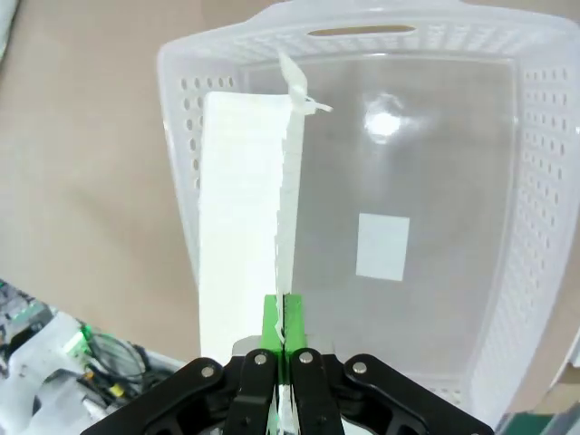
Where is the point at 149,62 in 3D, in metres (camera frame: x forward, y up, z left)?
(0.240, 0.138, 0.120)

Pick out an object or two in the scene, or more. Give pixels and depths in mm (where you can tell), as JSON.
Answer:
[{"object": "small white label", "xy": [382, 245], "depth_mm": 229}, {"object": "basket floor", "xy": [435, 172], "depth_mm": 198}, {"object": "paper", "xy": [245, 217]}]

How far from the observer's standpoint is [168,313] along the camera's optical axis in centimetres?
34.9

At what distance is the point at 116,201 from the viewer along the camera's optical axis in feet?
1.024

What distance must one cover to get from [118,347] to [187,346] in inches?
20.26

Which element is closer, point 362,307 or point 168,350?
point 362,307

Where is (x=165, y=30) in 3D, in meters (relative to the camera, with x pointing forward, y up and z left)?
(0.224, 0.158, 0.102)

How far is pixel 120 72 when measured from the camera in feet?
0.830

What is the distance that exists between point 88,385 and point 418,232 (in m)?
1.058

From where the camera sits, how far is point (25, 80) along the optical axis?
30.8 centimetres

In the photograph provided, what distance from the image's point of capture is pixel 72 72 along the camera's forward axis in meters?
0.273

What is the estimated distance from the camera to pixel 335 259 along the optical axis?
0.246 metres

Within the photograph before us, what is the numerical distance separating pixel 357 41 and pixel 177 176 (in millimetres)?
127

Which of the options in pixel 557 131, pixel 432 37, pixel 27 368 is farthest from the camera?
pixel 27 368

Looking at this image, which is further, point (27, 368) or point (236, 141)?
point (27, 368)

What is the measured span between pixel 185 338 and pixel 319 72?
0.314 meters

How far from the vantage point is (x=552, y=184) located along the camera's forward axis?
0.419ft

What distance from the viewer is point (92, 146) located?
0.975 ft
